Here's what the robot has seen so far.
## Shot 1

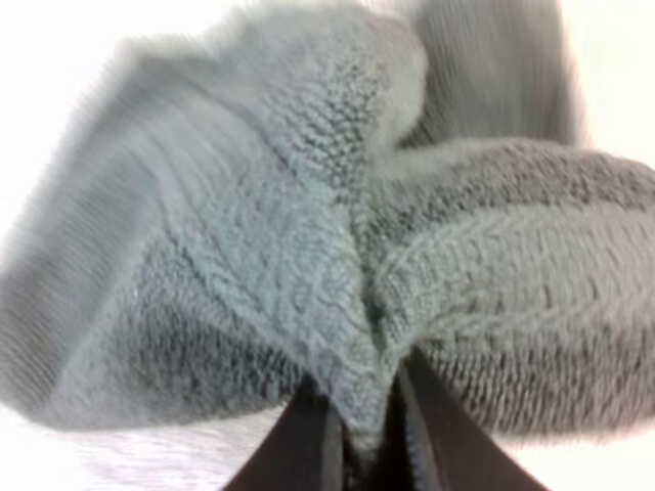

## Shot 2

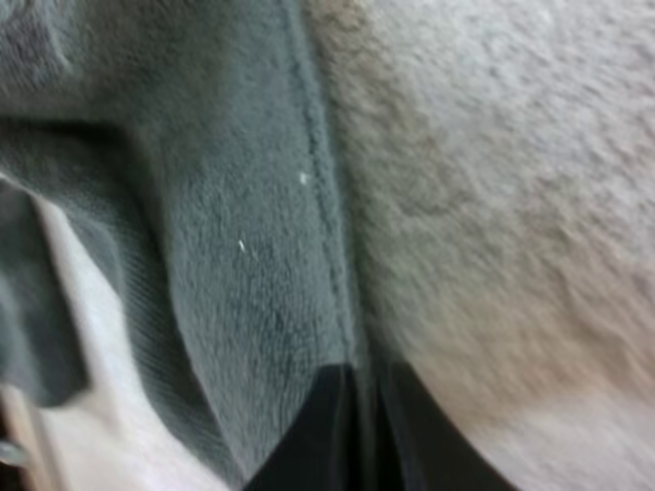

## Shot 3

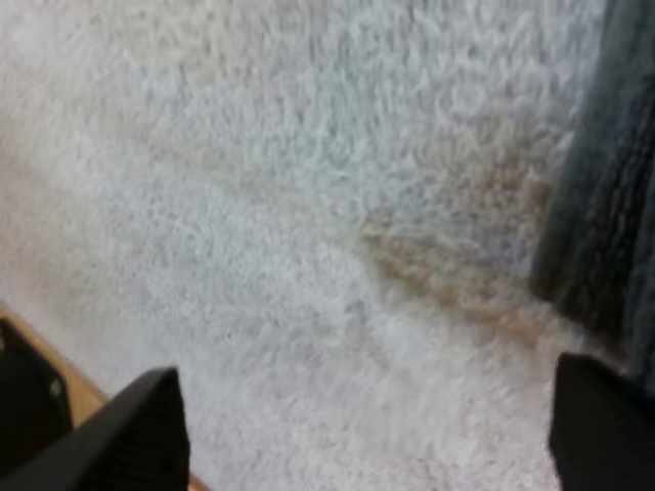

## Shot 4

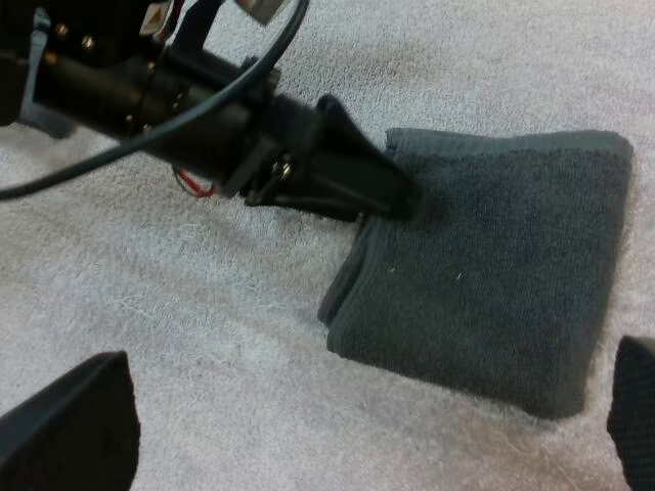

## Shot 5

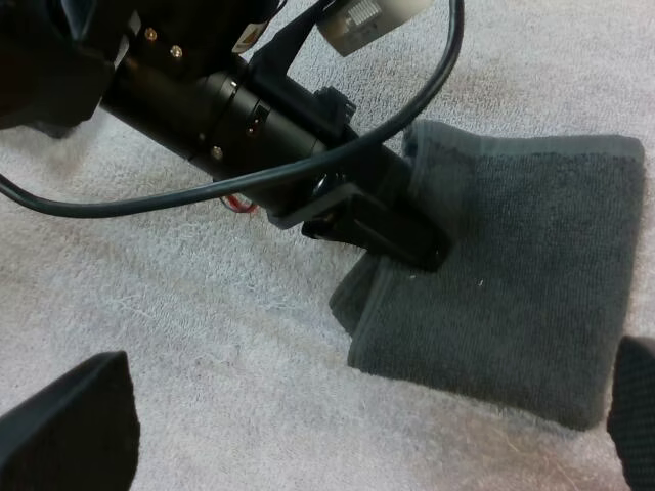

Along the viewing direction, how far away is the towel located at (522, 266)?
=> Around 13.1 in.
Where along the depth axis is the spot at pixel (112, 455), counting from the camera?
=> Around 3.6 in.
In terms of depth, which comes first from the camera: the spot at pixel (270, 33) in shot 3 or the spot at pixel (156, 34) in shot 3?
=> The spot at pixel (270, 33) in shot 3.
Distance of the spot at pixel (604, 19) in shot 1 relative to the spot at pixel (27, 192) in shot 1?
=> Around 9.0 in.
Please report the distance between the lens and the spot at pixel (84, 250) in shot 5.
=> Around 18.2 in.
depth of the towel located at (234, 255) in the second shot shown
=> Around 5.9 in.
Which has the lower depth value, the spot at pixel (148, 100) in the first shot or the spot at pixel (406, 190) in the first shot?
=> The spot at pixel (406, 190) in the first shot.
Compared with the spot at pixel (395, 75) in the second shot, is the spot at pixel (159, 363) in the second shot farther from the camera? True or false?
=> True.
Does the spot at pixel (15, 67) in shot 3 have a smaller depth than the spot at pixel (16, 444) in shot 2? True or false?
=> True.
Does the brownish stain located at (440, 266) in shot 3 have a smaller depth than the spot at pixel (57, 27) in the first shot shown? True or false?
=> True.
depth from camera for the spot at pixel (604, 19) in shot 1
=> Around 9.2 in.
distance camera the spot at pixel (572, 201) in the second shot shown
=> Around 4.6 in.
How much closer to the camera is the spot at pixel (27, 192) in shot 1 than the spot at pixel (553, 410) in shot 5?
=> 2.9 in.
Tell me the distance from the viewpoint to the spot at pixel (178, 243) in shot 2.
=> Around 6.6 in.
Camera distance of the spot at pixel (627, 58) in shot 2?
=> Around 4.0 in.
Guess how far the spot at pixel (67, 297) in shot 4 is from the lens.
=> Around 17.8 in.
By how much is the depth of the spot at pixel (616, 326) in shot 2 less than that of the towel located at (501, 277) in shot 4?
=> 9.1 in.
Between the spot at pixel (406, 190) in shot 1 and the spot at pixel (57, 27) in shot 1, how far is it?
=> Around 6.3 in.
